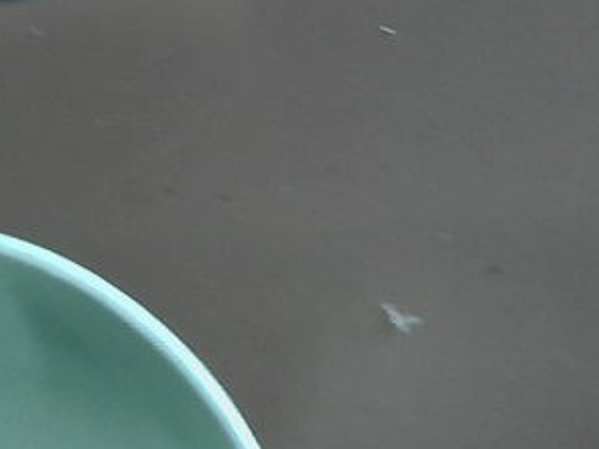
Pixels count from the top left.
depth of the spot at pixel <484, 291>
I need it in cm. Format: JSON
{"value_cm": 25.5}
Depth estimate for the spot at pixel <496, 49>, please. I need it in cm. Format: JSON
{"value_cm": 25.1}
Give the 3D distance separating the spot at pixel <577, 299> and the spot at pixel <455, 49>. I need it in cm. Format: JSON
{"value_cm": 7.2}
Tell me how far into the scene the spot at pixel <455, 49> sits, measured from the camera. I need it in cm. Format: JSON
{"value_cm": 25.3}
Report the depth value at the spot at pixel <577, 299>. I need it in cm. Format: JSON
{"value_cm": 25.0}
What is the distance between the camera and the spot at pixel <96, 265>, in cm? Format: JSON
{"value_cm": 27.6}
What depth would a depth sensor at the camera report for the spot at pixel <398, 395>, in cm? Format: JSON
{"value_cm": 26.0}
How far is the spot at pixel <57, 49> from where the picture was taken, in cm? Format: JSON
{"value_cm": 27.6}
